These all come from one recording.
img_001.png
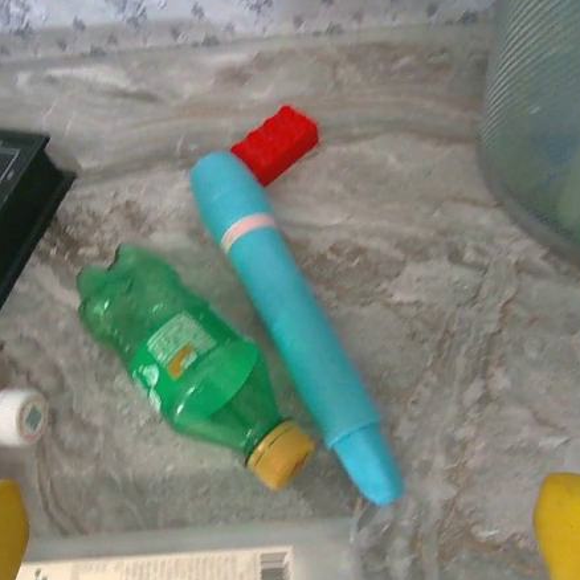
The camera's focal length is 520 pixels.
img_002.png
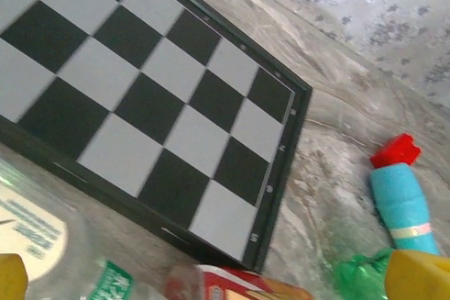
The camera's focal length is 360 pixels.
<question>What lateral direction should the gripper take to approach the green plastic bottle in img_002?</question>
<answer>Right</answer>
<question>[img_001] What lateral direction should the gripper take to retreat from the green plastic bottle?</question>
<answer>Right</answer>
